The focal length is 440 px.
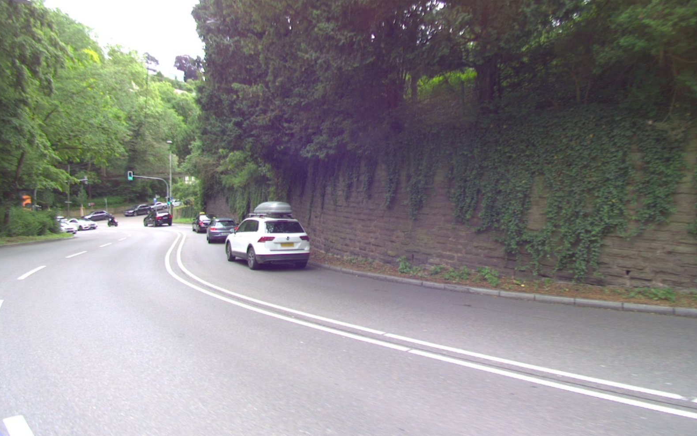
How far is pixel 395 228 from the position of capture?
12495mm

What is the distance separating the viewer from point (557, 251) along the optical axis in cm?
919

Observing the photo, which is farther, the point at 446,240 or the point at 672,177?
the point at 446,240

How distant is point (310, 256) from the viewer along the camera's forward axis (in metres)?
12.7

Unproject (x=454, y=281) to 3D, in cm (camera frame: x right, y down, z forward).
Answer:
(242, 141, 1027)

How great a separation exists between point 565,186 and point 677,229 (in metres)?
1.97

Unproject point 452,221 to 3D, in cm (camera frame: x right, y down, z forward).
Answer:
(256, 8, 1099)

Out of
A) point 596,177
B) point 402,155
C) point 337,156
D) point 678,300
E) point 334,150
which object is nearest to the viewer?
point 678,300

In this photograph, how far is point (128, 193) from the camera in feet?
252

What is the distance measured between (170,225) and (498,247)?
144 ft

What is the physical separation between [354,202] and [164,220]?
123 ft

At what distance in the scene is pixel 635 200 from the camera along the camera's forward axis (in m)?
8.37

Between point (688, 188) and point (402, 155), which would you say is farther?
point (402, 155)

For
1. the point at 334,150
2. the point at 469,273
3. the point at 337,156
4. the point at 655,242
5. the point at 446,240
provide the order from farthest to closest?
the point at 337,156 → the point at 334,150 → the point at 446,240 → the point at 469,273 → the point at 655,242

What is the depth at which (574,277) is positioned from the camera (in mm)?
8941

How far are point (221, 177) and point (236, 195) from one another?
5.26m

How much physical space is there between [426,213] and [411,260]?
4.27 ft

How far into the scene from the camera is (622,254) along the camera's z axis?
332 inches

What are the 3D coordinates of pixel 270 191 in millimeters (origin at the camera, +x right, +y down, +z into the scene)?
(-4312, -1435, 24020)

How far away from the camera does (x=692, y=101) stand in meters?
7.84

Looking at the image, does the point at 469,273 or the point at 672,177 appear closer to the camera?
the point at 672,177

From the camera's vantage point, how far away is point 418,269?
11483mm

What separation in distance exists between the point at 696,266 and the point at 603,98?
14.8 ft
